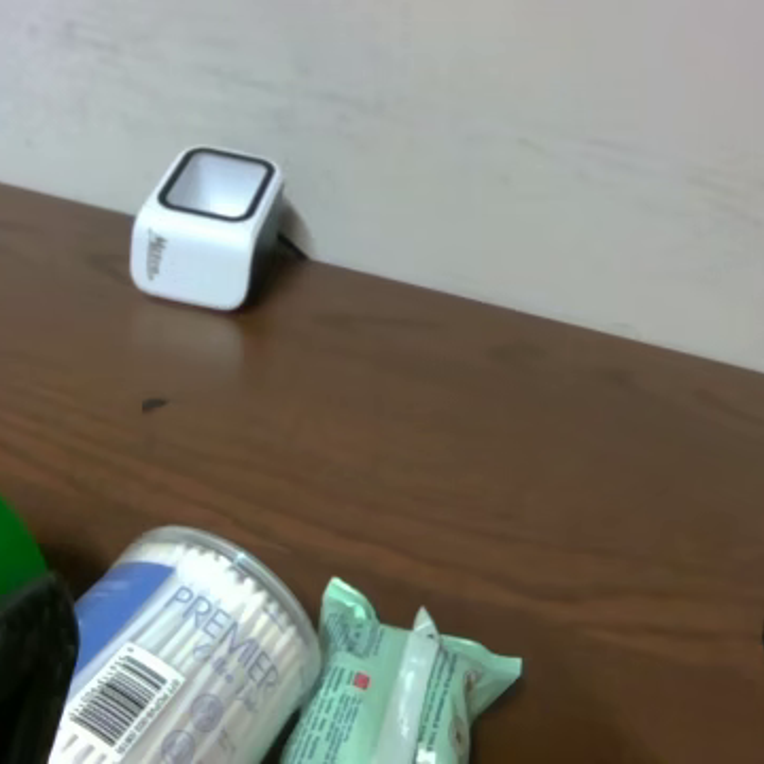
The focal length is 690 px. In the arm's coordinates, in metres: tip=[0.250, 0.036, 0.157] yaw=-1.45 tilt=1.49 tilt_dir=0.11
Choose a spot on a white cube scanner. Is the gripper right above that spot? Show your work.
White cube scanner: at (204, 234)
Where the gripper would land: below the image
Gap right in the image: about -0.134 m
Gap up in the image: about 0.409 m
Image right, in the arm's axes = (cos(yaw), sin(yaw)) = (cos(-1.45), sin(-1.45)) = (0.121, -0.993)
Image up, in the arm's axes = (-sin(yaw), cos(yaw)) = (0.993, 0.121)
Move = gap right * image right + gap up * image up = -0.134 * (0.121, -0.993) + 0.409 * (0.993, 0.121) = (0.390, 0.183) m
New position = tip + move = (0.250, 0.036) + (0.390, 0.183) = (0.640, 0.219) m
Length of the move = sqrt(0.390^2 + 0.183^2) = 0.431 m
Lined up (within 0.02 m)? 0.431 >= 0.02, so no
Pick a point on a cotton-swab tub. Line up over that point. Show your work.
Cotton-swab tub: at (198, 650)
Where the gripper would land: below the image
Gap right in the image: about -0.045 m
Gap up in the image: about 0.065 m
Image right, in the arm's axes = (cos(yaw), sin(yaw)) = (cos(-1.45), sin(-1.45)) = (0.121, -0.993)
Image up, in the arm's axes = (-sin(yaw), cos(yaw)) = (0.993, 0.121)
Move = gap right * image right + gap up * image up = -0.045 * (0.121, -0.993) + 0.065 * (0.993, 0.121) = (0.059, 0.053) m
New position = tip + move = (0.250, 0.036) + (0.059, 0.053) = (0.309, 0.089) m
Length of the move = sqrt(0.059^2 + 0.053^2) = 0.079 m
Lined up already (within 0.02 m)? 0.079 >= 0.02, so no
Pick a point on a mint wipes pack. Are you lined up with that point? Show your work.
Mint wipes pack: at (410, 682)
Where the gripper would land: below the image
Gap right in the image: about 0.021 m
Gap up in the image: about 0.093 m
Image right, in the arm's axes = (cos(yaw), sin(yaw)) = (cos(-1.45), sin(-1.45)) = (0.121, -0.993)
Image up, in the arm's axes = (-sin(yaw), cos(yaw)) = (0.993, 0.121)
Move = gap right * image right + gap up * image up = 0.021 * (0.121, -0.993) + 0.093 * (0.993, 0.121) = (0.095, -0.010) m
New position = tip + move = (0.250, 0.036) + (0.095, -0.010) = (0.345, 0.026) m
Length of the move = sqrt(0.095^2 + (-0.010)^2) = 0.096 m
Lined up (within 0.02 m)? 0.096 >= 0.02, so no
